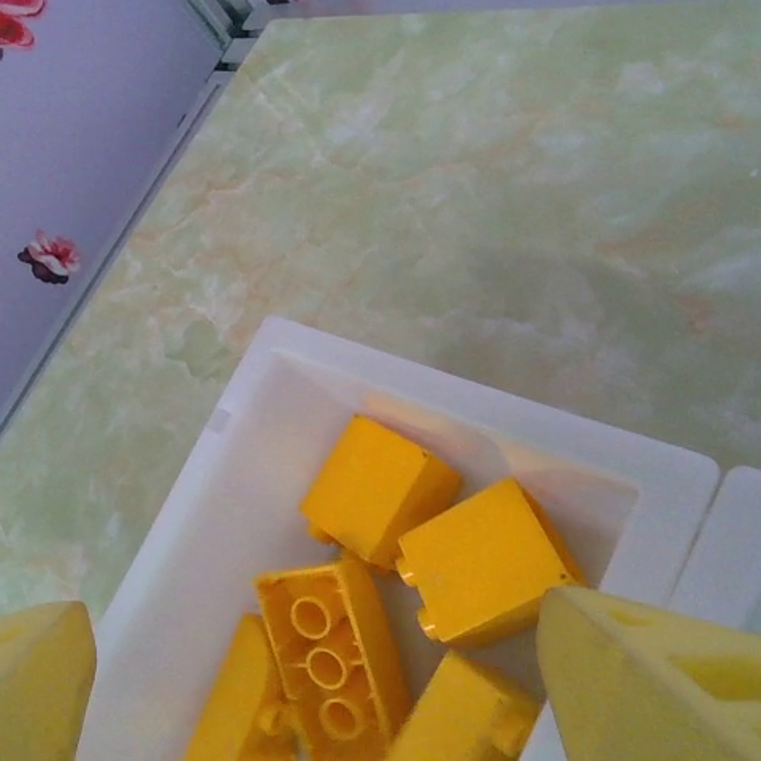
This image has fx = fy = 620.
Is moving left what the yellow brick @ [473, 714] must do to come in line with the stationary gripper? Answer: Yep.
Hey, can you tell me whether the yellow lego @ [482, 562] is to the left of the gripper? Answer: Nope.
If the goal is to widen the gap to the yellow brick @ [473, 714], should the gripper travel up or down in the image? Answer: Up.
